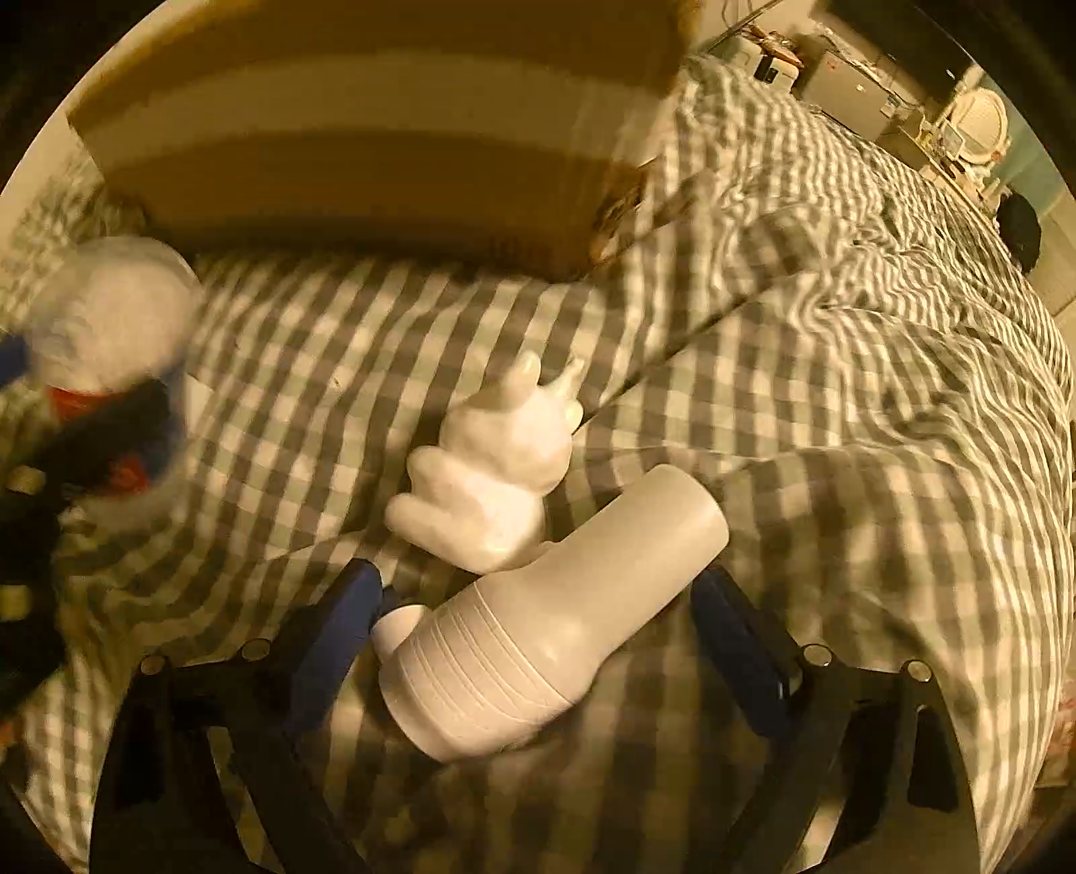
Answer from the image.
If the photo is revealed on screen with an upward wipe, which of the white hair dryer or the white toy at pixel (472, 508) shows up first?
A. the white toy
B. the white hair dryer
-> B. the white hair dryer
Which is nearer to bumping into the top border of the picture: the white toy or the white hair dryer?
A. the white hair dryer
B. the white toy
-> B. the white toy
